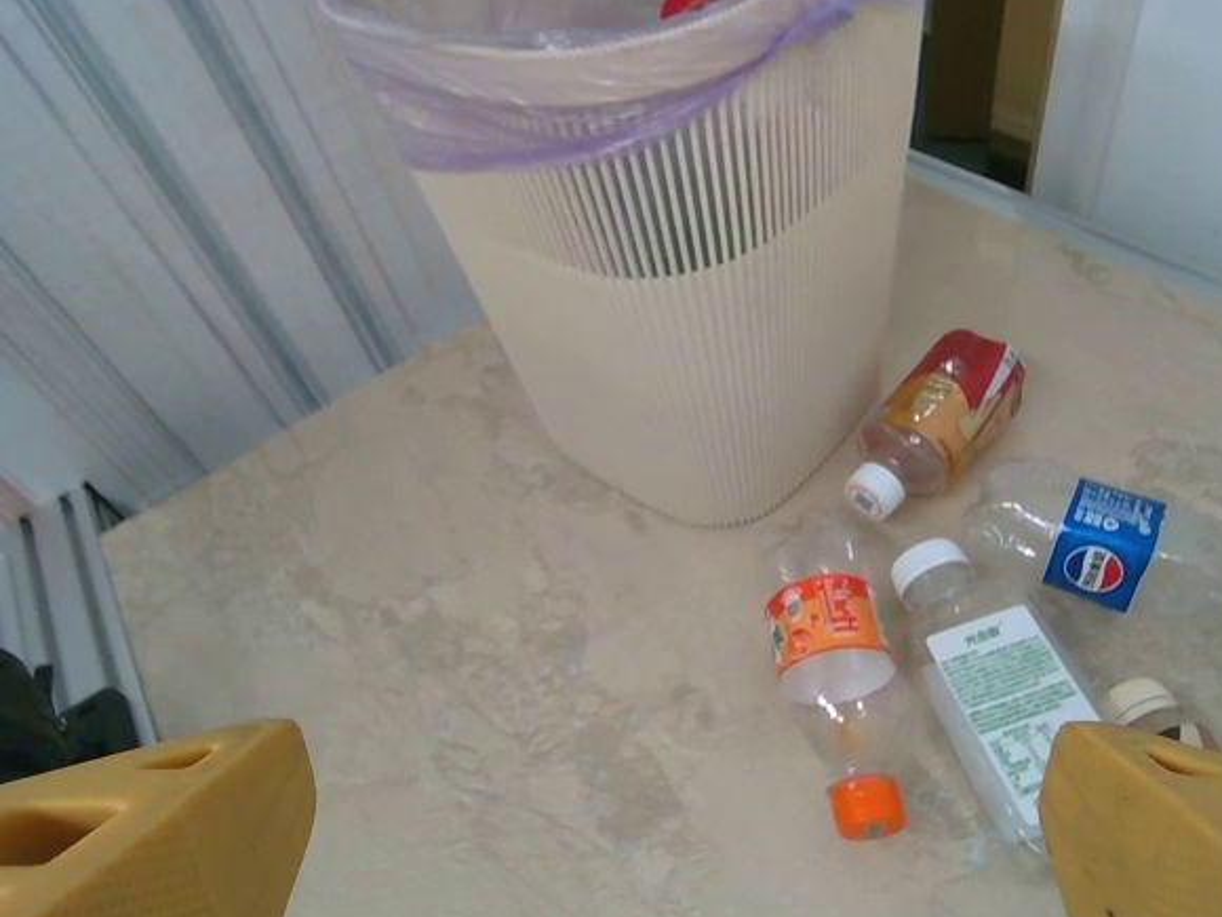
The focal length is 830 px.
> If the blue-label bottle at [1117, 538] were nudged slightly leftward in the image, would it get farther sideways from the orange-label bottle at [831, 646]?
no
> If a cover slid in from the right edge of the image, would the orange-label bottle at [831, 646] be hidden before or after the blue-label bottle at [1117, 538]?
after
